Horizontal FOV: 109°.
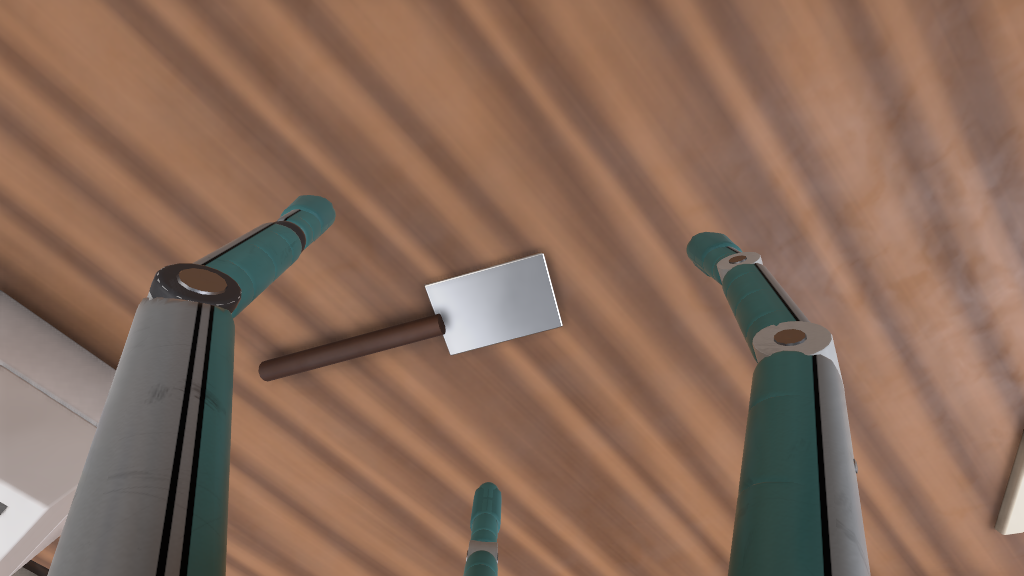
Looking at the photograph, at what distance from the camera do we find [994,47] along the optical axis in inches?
9.04

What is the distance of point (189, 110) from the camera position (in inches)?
9.15

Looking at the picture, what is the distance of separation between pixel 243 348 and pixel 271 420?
0.066 m

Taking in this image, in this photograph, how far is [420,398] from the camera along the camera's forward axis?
0.979 ft

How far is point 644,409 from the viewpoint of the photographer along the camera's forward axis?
0.305 m

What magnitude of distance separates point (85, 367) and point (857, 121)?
566 millimetres

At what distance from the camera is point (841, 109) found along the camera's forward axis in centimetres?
23.9

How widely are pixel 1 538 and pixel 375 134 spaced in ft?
1.076

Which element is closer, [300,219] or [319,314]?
[300,219]

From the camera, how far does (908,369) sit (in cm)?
29.8

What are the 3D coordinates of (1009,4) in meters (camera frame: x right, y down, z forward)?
(0.300, -0.171, 0.223)

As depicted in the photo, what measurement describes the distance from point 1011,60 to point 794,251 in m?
0.164

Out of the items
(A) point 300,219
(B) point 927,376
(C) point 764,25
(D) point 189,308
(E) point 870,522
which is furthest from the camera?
(E) point 870,522

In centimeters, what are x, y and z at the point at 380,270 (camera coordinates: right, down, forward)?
(-9.5, -1.3, 26.6)

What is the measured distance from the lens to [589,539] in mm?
348

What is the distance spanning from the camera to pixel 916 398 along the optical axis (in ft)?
1.006

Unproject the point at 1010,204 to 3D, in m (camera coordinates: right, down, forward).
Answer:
(0.350, -0.059, 0.259)

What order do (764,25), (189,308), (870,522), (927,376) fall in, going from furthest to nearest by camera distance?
(870,522)
(927,376)
(764,25)
(189,308)

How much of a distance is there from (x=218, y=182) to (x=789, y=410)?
1.041 ft

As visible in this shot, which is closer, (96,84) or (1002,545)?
(96,84)

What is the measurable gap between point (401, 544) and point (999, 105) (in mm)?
562

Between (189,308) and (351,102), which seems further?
(351,102)

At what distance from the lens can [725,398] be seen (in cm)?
30.4
